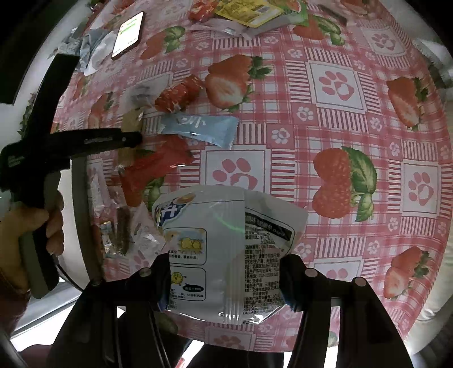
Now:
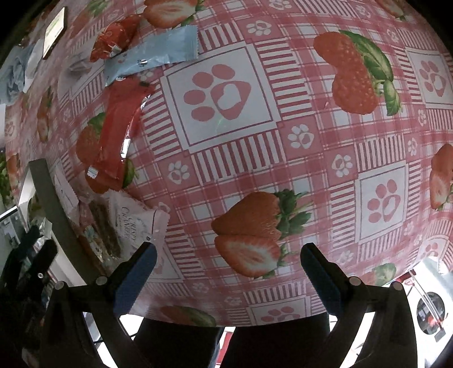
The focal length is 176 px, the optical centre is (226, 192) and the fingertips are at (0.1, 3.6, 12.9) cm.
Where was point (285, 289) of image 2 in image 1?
[238, 322]
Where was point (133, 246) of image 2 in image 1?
[141, 252]
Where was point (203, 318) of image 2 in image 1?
[168, 323]
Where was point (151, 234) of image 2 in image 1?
[159, 250]
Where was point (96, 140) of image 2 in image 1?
[140, 167]
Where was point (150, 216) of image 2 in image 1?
[163, 240]
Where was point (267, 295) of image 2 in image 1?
[225, 321]
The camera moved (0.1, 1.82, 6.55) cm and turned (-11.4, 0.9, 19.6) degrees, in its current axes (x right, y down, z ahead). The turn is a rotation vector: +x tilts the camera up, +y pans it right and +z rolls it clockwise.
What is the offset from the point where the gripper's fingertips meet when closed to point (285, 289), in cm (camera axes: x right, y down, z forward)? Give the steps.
Same point in image 1: (238, 322)
Lens distortion: too large to triangulate
Depth by eye ≈ 19.0 cm
Right of the camera ≈ 7.5 cm
Down from the camera ≈ 12.3 cm
From the fingertips = (right, down, depth) - fingertips = (7.5, 12.3, 19.0) - (0.1, 3.6, 12.9) = (7.4, 8.7, 6.1) cm
Between the fingers? no
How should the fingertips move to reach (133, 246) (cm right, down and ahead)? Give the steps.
Same point in image 1: (141, 252)
Lens distortion: too large to triangulate
Depth by eye ≈ 17.8 cm
Right of the camera ≈ -10.9 cm
Down from the camera ≈ 6.4 cm
From the fingertips = (right, down, depth) - fingertips = (-10.9, 6.4, 17.8) - (0.1, 3.6, 12.9) = (-11.0, 2.8, 4.9) cm
Between the fingers? no
